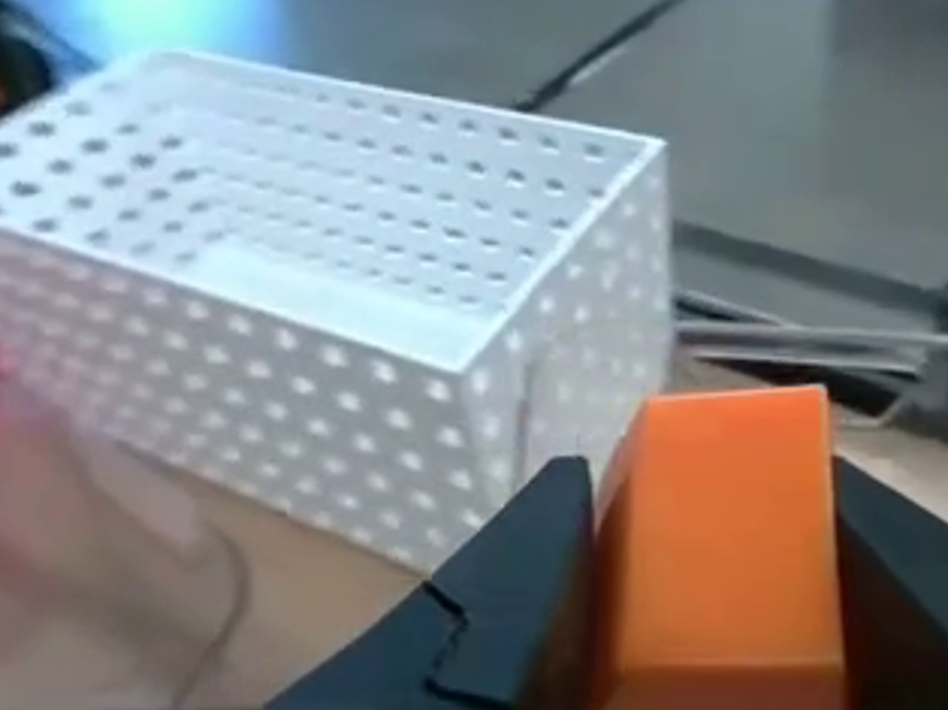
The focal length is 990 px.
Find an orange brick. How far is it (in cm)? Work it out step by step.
Location: (714, 533)
Opposite edges: (602, 640), (843, 640)
Size in the image = 843 − 602 = 241 px
Physical size ≈ 2.1 cm
Depth = focal length × physical size / size in the image = 990 × 2.1 / 241 = 8.6 cm
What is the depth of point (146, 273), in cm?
33.3
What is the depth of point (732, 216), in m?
2.105
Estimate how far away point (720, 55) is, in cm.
270.9
